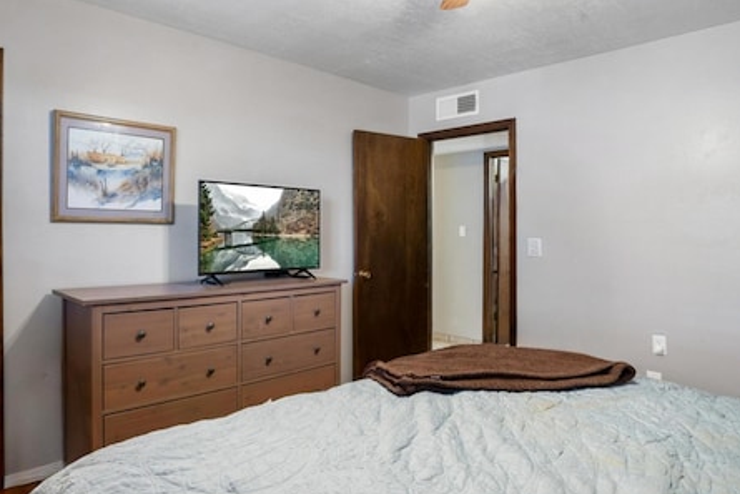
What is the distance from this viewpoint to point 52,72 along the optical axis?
2.41 meters

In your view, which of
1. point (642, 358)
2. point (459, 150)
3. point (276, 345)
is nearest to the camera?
point (276, 345)

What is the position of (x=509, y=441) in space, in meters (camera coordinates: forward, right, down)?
(1.41, 0.36, 0.51)

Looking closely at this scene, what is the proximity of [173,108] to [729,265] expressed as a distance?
3330mm

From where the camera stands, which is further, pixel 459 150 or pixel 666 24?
pixel 459 150

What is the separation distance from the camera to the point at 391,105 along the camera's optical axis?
4.38 meters

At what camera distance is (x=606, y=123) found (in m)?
3.56

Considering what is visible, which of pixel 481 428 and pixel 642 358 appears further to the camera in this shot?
pixel 642 358

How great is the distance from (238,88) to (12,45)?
1.30 metres

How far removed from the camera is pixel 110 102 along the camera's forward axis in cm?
262

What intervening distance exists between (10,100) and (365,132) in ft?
8.06

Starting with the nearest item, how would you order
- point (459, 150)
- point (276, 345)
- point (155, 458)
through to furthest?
1. point (155, 458)
2. point (276, 345)
3. point (459, 150)

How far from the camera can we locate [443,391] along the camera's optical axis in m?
1.81

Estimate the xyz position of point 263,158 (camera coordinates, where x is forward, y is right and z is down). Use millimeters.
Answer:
(3406, -735, -604)

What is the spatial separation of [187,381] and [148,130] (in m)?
1.41

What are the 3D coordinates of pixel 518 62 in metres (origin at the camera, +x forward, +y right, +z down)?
(3.66, 1.01, -1.29)

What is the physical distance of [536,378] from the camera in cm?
190

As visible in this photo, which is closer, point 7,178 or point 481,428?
point 481,428

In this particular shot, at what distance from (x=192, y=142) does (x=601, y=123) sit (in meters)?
2.67

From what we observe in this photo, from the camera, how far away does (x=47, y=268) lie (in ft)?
7.95

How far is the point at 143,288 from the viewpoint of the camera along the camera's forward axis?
2.60 metres

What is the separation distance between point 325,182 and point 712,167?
2400 millimetres

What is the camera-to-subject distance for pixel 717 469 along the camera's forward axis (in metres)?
1.31
